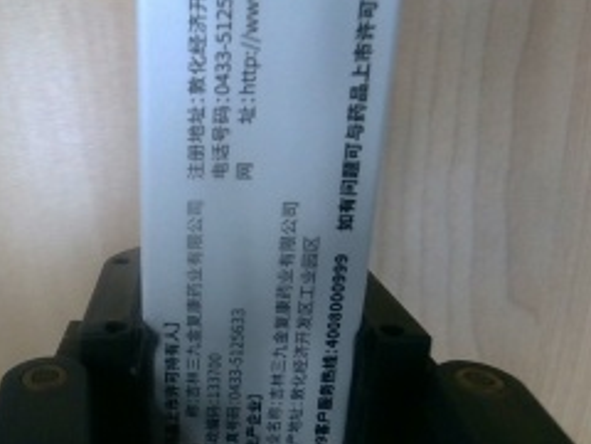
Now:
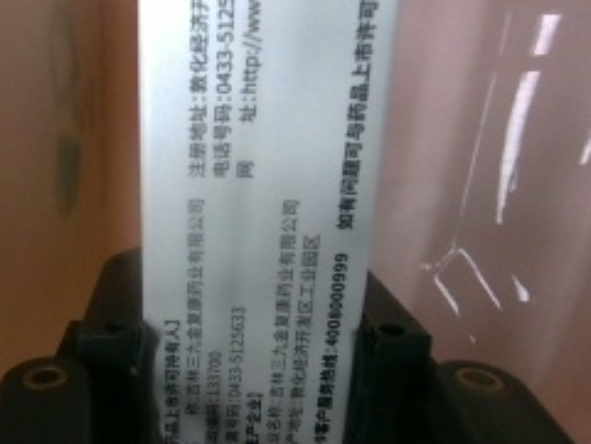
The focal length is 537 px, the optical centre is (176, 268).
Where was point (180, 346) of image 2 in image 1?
moved
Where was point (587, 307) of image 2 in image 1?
out of view
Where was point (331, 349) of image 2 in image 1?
moved
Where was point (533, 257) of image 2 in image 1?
out of view
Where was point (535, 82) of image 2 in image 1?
out of view
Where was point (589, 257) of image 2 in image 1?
out of view
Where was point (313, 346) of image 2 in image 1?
moved
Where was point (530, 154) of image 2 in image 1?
out of view
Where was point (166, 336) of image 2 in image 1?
moved
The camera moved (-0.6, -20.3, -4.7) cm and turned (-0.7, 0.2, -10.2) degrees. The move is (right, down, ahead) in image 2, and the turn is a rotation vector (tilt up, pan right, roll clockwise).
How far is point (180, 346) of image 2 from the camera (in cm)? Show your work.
In image 1: it moved, so can't triangulate
Estimated depth ≈ 7.7 cm
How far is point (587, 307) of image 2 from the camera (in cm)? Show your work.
In image 1: out of view, so can't triangulate
Estimated depth ≈ 17.4 cm
